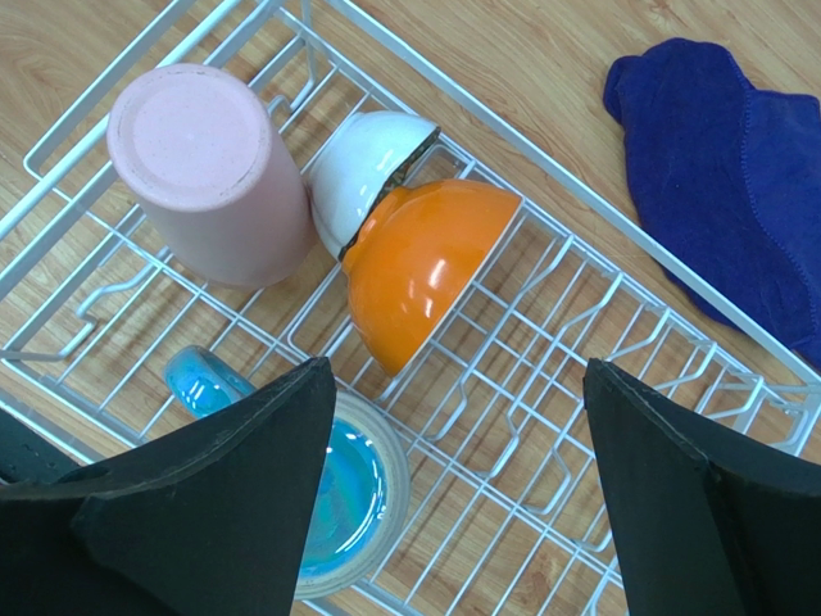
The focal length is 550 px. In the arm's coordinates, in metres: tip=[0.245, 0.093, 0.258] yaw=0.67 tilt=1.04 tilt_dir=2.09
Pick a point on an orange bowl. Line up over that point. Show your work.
Orange bowl: pixel (417, 276)
Spot straight below the gripper: (400, 374)
Error right in the picture ~ 0.004 m
Error up in the picture ~ 0.043 m
Picture right, in the arm's axes = (cos(yaw), sin(yaw)) = (cos(0.67), sin(0.67)) = (0.784, 0.621)
Picture up, in the arm's axes = (-sin(yaw), cos(yaw)) = (-0.621, 0.784)
Move = error right * picture right + error up * picture up = 0.004 * (0.784, 0.621) + 0.043 * (-0.621, 0.784) = (-0.024, 0.036) m
Goal = tip + move = (0.245, 0.093) + (-0.024, 0.036) = (0.221, 0.129) m
Length of the move = sqrt((-0.024)**2 + 0.036**2) = 0.043 m
Lined up before the move (within 0.02 m)? 0.043 >= 0.02, so no
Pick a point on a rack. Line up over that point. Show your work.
Rack: pixel (590, 334)
Spot straight below the gripper: (400, 374)
Error right in the picture ~ 0.162 m
Error up in the picture ~ 0.032 m
Picture right, in the arm's axes = (cos(yaw), sin(yaw)) = (cos(0.67), sin(0.67)) = (0.784, 0.621)
Picture up, in the arm's axes = (-sin(yaw), cos(yaw)) = (-0.621, 0.784)
Move = error right * picture right + error up * picture up = 0.162 * (0.784, 0.621) + 0.032 * (-0.621, 0.784) = (0.107, 0.126) m
Goal = tip + move = (0.245, 0.093) + (0.107, 0.126) = (0.352, 0.219) m
Length of the move = sqrt(0.107**2 + 0.126**2) = 0.165 m
Lined up before the move (within 0.02 m)? 0.165 >= 0.02, so no
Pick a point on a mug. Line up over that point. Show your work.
Mug: pixel (347, 494)
Spot straight below the gripper: (400, 374)
Error right in the picture ~ -0.026 m
Error up in the picture ~ -0.049 m
Picture right, in the arm's axes = (cos(yaw), sin(yaw)) = (cos(0.67), sin(0.67)) = (0.784, 0.621)
Picture up, in the arm's axes = (-sin(yaw), cos(yaw)) = (-0.621, 0.784)
Move = error right * picture right + error up * picture up = -0.026 * (0.784, 0.621) + (-0.049) * (-0.621, 0.784) = (0.010, -0.055) m
Goal = tip + move = (0.245, 0.093) + (0.010, -0.055) = (0.255, 0.038) m
Length of the move = sqrt(0.010**2 + (-0.055)**2) = 0.056 m
Lined up before the move (within 0.02 m)? 0.056 >= 0.02, so no
